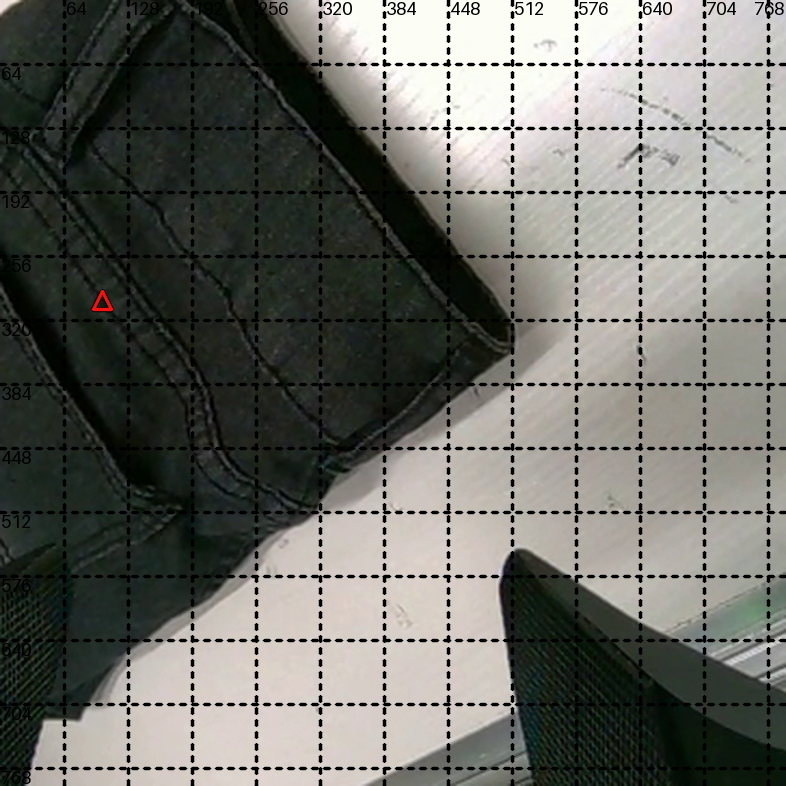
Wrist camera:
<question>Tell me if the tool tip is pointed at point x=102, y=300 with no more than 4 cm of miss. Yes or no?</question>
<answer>no</answer>
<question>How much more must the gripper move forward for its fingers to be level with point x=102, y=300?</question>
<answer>11.6 cm</answer>
